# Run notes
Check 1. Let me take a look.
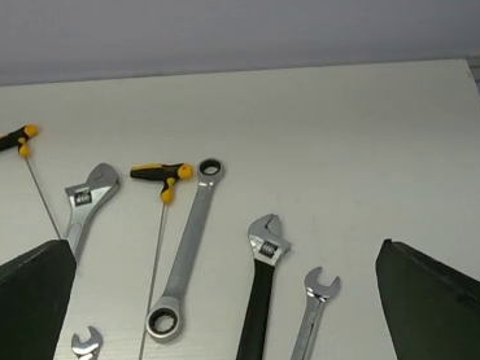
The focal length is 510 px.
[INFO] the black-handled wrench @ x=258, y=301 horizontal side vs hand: right
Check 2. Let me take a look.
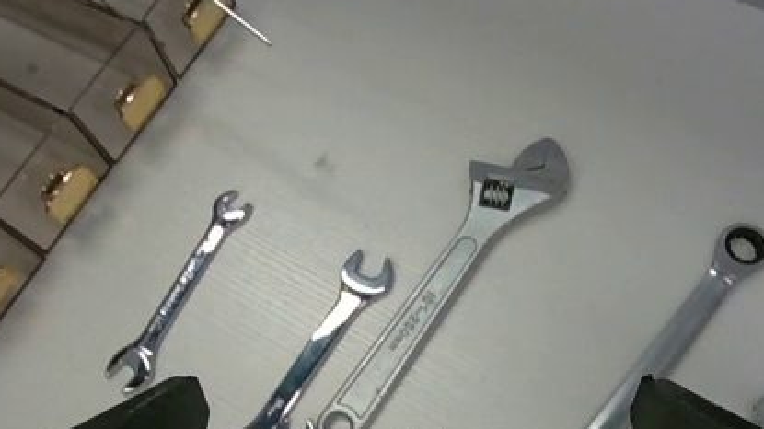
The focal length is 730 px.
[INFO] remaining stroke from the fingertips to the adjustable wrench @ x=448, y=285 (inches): 8.7
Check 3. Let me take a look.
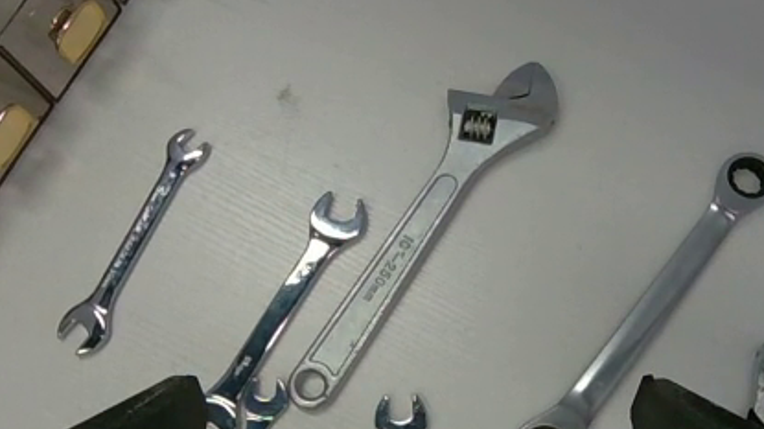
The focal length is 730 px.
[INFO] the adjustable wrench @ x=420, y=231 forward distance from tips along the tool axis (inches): 8.7
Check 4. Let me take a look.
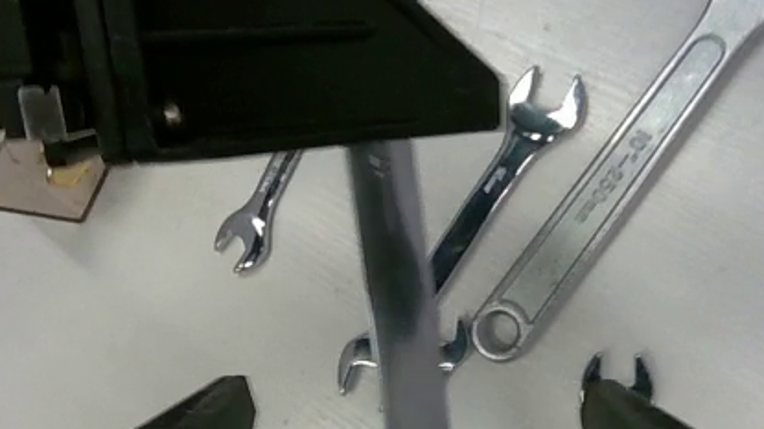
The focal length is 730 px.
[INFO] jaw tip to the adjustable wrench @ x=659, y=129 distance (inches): 7.6
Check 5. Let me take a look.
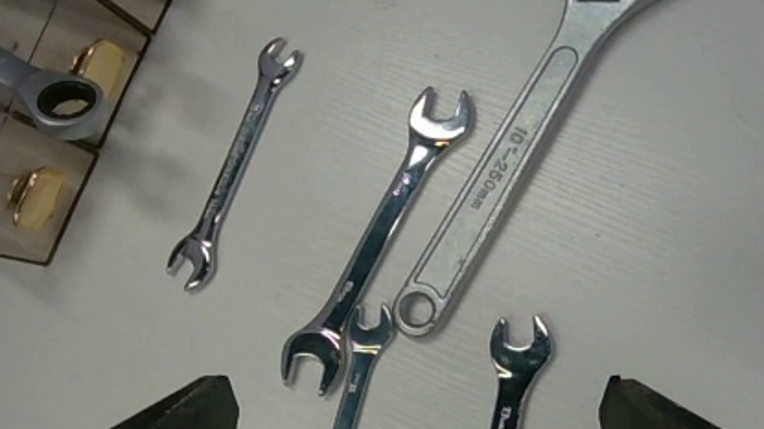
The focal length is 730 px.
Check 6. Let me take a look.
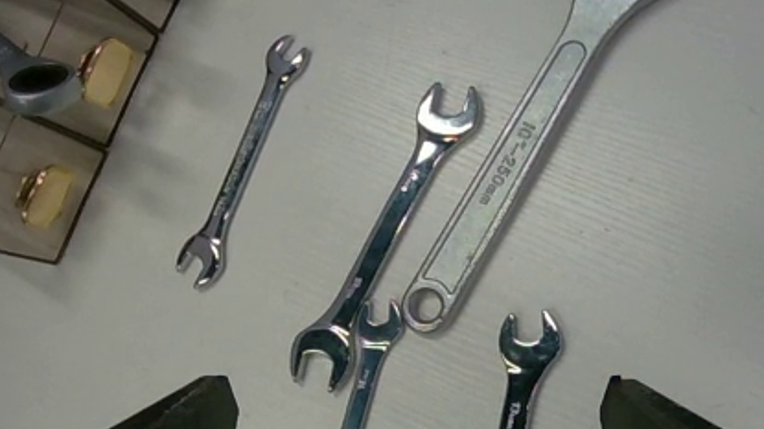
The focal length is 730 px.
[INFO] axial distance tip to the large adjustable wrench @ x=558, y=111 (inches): 8.1
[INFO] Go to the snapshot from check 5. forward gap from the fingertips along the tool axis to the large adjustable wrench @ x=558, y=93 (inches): 8.5
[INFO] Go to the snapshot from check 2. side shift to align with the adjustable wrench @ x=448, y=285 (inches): 0.8 to the right
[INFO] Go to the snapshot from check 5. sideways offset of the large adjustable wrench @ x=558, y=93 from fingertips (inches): 2.7 to the right
